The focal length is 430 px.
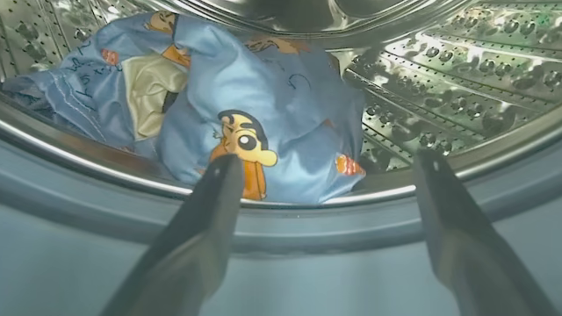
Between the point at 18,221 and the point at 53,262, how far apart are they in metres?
0.02

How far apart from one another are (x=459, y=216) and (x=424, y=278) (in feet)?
0.36

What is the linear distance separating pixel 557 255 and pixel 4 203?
0.679ft

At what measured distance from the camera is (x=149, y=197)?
0.21m

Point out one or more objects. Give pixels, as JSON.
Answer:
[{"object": "clothes", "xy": [288, 105]}]

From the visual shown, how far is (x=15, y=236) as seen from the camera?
0.17 metres

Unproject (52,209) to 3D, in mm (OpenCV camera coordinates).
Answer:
(-89, 20, 184)

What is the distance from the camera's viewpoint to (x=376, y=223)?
206mm

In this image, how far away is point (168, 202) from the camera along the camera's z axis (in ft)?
0.68

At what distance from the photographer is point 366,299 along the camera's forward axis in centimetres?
18.5

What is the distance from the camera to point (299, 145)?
0.691ft

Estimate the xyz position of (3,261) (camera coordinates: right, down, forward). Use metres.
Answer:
(-0.093, 0.035, 0.162)

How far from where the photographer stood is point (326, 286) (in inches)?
7.55

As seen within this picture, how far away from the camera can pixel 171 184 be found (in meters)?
0.21

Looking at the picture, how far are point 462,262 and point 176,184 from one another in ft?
0.52
